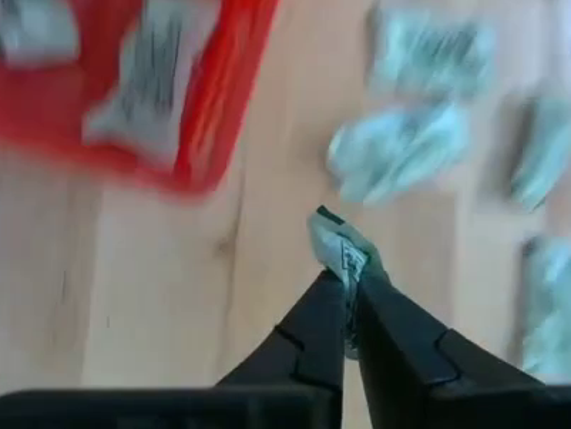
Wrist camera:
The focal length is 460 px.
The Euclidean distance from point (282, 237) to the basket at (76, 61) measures 8.9cm.
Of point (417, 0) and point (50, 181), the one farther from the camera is point (417, 0).
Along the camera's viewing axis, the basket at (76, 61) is 15.5cm out.
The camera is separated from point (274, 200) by 17.0cm.
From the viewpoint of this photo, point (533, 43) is 20.3cm away.
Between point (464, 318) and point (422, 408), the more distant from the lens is point (464, 318).
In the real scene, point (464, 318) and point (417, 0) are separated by 13.3cm, point to point.
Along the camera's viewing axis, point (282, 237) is 16.9cm out.
